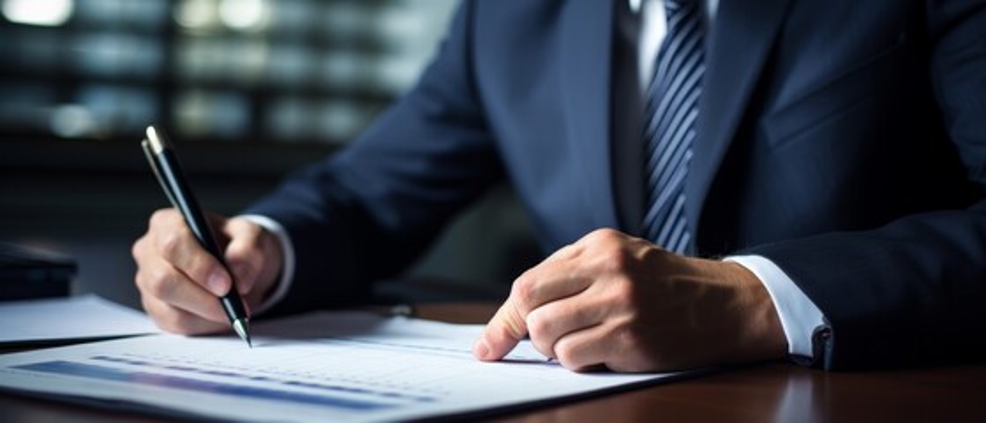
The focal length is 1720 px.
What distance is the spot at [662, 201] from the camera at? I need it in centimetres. 113.8 cm
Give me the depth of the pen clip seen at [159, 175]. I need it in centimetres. 95.6 cm
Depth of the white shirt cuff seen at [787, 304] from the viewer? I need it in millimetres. 854 mm
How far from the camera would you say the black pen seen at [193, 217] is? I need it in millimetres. 952 mm
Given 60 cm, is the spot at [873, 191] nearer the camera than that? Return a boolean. false
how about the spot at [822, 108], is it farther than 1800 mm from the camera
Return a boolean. false
